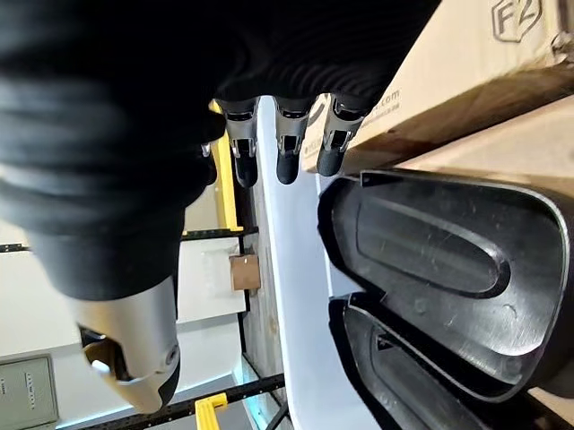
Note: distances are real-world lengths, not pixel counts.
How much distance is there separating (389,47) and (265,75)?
0.031 meters

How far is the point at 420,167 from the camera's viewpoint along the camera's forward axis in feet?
0.877

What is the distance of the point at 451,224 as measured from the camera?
236 mm

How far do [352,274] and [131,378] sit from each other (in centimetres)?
31.3

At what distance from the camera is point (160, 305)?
7.2cm

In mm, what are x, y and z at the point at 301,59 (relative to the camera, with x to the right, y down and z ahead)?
(7, -41, 69)

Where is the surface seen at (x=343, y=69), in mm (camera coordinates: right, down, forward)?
(18, -42, 74)

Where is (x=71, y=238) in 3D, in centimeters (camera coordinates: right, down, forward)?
(-3.9, 0.2, 5.5)

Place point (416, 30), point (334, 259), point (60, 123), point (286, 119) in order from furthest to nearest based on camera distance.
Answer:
point (334, 259) > point (286, 119) > point (416, 30) > point (60, 123)

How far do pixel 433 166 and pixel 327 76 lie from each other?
0.220 metres

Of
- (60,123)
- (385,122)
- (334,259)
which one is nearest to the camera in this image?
(60,123)

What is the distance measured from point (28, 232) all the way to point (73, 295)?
0.016 meters

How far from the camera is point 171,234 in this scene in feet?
0.220

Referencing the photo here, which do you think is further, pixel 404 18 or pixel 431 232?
pixel 431 232

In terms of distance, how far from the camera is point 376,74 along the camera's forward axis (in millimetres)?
78

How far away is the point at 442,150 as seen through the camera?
248 mm

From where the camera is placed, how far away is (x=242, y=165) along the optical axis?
0.175m

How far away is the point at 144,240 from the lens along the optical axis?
62 mm

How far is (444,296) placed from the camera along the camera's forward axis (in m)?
0.246

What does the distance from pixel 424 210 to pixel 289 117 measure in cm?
18.1

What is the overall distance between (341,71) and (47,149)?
68 millimetres

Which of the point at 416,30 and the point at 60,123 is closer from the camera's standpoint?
the point at 60,123

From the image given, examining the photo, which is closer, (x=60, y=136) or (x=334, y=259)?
(x=60, y=136)
